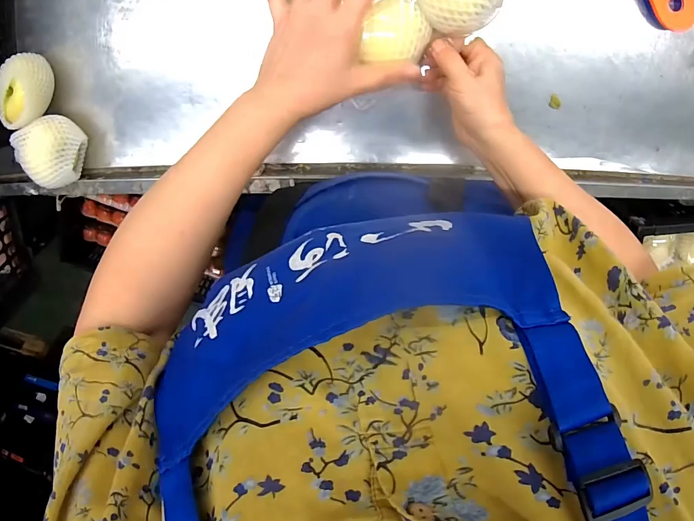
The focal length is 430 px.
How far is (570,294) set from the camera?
21.4 cm

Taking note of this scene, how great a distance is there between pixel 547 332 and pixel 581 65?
1.207 feet

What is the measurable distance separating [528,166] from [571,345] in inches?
8.28

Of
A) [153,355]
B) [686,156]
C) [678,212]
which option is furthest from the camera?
[678,212]

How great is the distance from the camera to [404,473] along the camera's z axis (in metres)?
0.167

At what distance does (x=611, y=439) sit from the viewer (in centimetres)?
13.1

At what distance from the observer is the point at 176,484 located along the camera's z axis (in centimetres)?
16.5

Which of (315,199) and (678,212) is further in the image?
(678,212)

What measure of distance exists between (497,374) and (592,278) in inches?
5.00

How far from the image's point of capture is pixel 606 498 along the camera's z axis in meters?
0.115

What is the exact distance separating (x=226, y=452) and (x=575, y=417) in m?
0.148

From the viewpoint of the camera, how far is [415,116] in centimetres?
43.0

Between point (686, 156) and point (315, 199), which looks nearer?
point (315, 199)

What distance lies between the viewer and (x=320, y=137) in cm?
95.6

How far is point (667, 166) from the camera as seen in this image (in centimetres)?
43.7

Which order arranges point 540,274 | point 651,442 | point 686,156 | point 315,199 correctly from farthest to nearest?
point 686,156, point 315,199, point 540,274, point 651,442

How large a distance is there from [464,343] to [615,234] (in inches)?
8.11

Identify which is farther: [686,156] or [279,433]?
[686,156]

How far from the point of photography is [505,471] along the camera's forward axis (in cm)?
14.6

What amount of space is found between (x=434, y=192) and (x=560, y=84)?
0.223 m

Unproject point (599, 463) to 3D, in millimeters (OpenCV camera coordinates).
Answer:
(89, 79, 124)

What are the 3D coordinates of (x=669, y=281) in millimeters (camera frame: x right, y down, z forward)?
(241, 23, 255)

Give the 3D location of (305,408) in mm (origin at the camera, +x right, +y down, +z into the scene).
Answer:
(-20, 67, 186)
